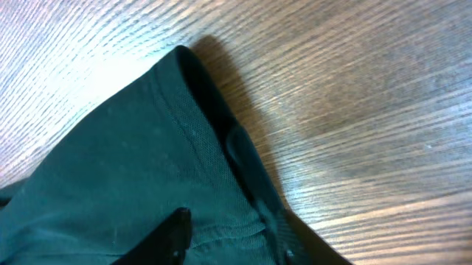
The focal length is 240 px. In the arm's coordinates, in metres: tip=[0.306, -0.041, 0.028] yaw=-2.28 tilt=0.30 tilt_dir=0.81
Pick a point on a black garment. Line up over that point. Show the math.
Black garment: at (156, 155)
Spot straight below the gripper: (250, 179)
Gap right in the image ≈ -0.056 m
Gap up in the image ≈ 0.004 m
Image right, in the arm's axes = (cos(yaw), sin(yaw)) = (cos(-2.28), sin(-2.28)) = (-0.651, -0.759)
Image up, in the arm's axes = (-sin(yaw), cos(yaw)) = (0.759, -0.651)
Move = gap right × image right + gap up × image up = -0.056 × (-0.651, -0.759) + 0.004 × (0.759, -0.651) = (0.039, 0.040) m
Target = tip + move = (0.306, -0.041) + (0.039, 0.040) = (0.345, -0.001) m
Length of the move = √(0.039² + 0.040²) = 0.056 m
Lined up to begin with (within 0.02 m)? 0.056 ≥ 0.02, so no
